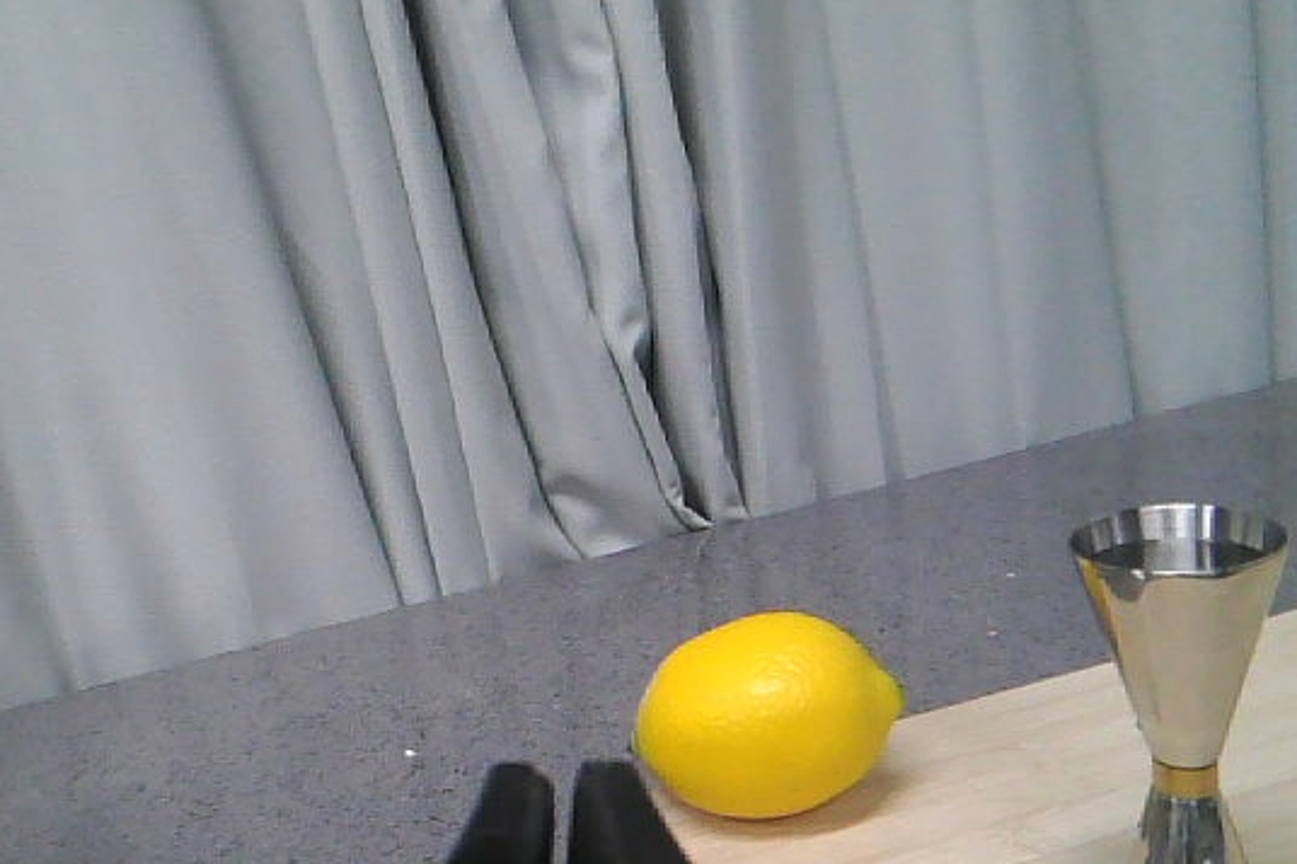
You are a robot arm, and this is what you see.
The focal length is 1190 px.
[request] Looking at the lemon at (x=773, y=707), how wide is it?
[reply] approximately 7.6 centimeters
[request] what depth is the lemon at (x=773, y=707) at
[reply] approximately 37.6 centimeters
